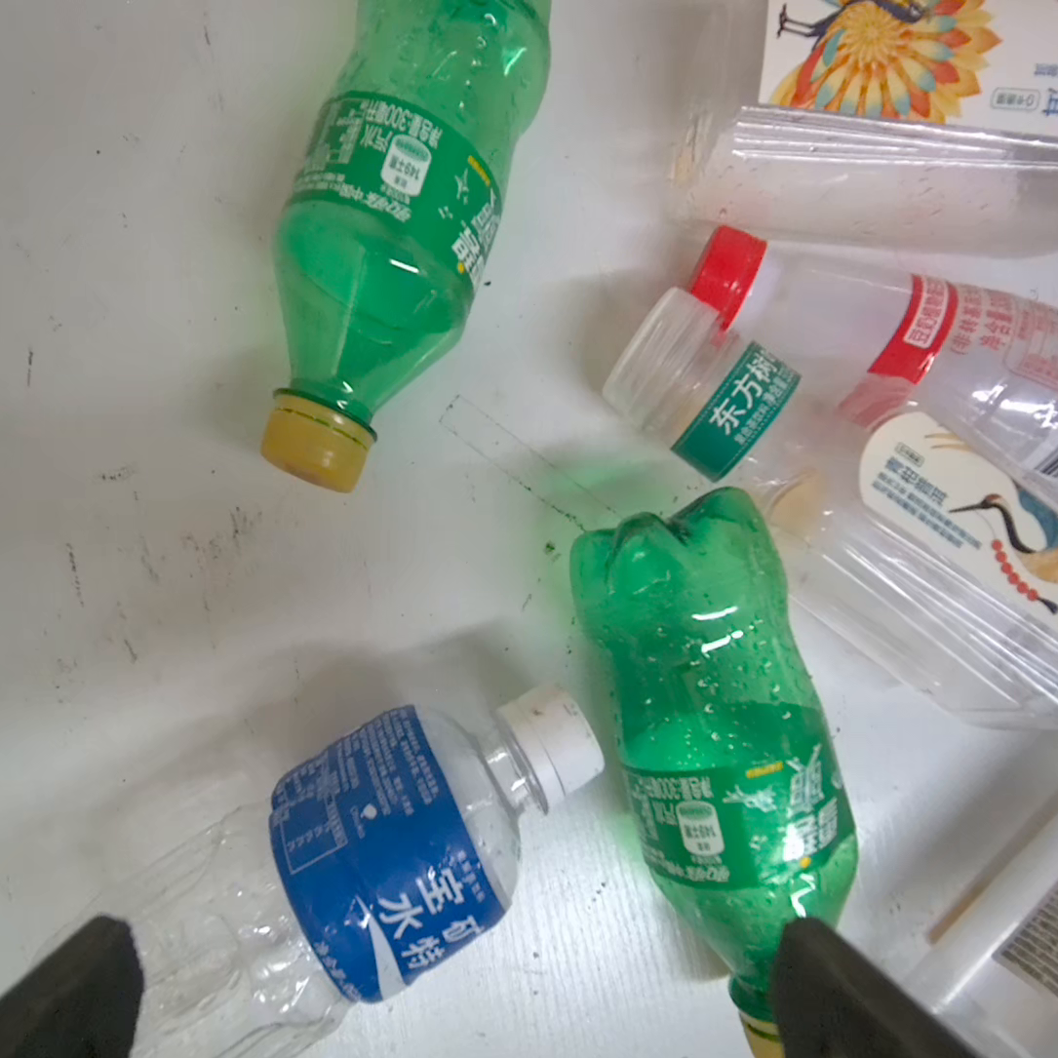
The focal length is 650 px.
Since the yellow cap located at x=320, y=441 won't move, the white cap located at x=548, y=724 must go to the left in the image to meet it.
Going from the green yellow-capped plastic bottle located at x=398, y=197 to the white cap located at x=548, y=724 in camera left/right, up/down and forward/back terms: 42 mm right, 134 mm down and 13 mm forward.
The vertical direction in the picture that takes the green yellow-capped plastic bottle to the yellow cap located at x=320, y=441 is down.
